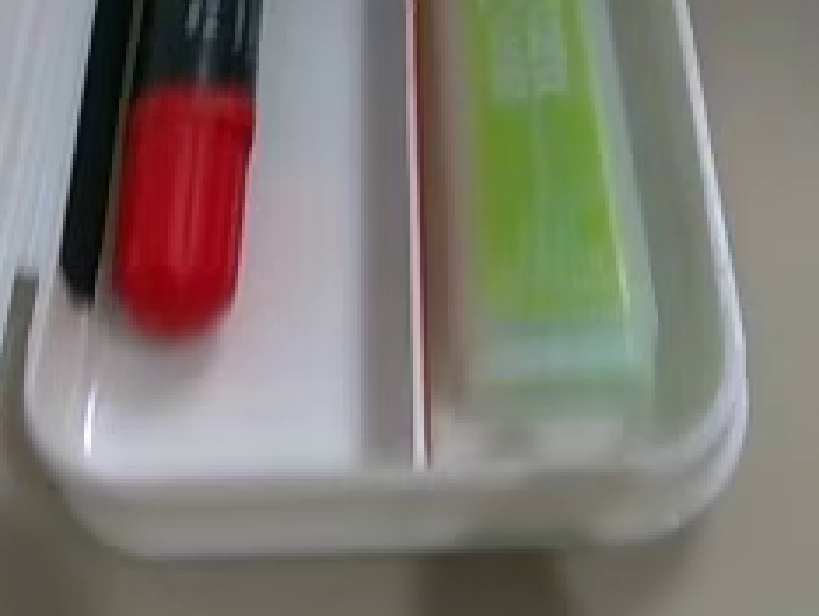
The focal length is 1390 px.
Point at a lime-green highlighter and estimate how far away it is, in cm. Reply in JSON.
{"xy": [540, 281], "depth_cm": 16.5}
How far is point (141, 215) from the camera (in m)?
0.174
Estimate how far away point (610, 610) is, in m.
0.155
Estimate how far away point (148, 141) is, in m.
0.180
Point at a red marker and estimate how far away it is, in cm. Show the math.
Position in the image: (190, 120)
Opposite edges: (145, 12), (257, 25)
Span in pixels = sqrt((257 - 145)**2 + (25 - 12)**2) = 113 px
Real span ~ 1.6 cm
Depth = focal length * real span / span in pixels = 1390 * 1.6 / 113 = 19.7 cm
